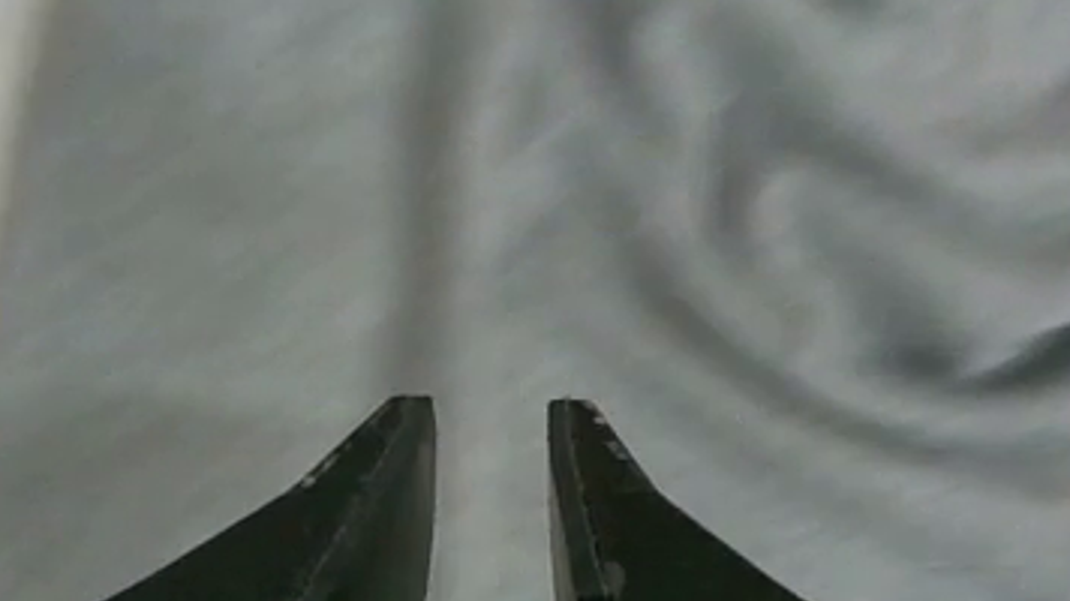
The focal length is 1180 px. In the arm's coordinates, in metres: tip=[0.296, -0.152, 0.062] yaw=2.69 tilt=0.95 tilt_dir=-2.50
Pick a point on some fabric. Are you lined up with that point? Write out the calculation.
Fabric: at (755, 7)
Spot straight below the gripper: (323, 377)
Error right in the image ≈ 0.092 m
Error up in the image ≈ 0.067 m
Image right, in the arm's axes = (cos(yaw), sin(yaw)) = (cos(2.69), sin(2.69)) = (-0.900, 0.436)
Image up, in the arm's axes = (-sin(yaw), cos(yaw)) = (-0.436, -0.900)
Move = error right × image right + error up × image up = 0.092 × (-0.900, 0.436) + 0.067 × (-0.436, -0.900) = (-0.112, -0.020) m
Target = tip + move = (0.296, -0.152) + (-0.112, -0.020) = (0.184, -0.172) m
Length of the move = √((-0.112)² + (-0.020)²) = 0.114 m
Lined up (within 0.02 m)? 0.114 ≥ 0.02, so no
